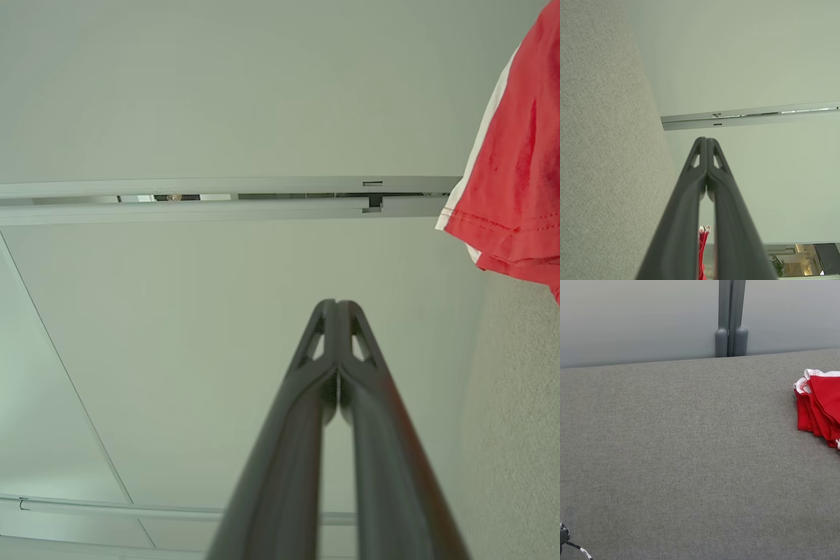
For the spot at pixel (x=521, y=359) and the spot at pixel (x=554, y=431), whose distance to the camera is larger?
That's the spot at pixel (x=521, y=359).
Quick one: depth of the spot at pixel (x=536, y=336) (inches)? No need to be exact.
The depth is 8in.
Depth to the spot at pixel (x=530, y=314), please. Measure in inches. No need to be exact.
Roughly 8in.
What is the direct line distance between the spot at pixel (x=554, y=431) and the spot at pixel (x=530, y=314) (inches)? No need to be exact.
About 3in.
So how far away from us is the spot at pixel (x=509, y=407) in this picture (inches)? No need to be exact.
The spot at pixel (x=509, y=407) sits about 10in away.
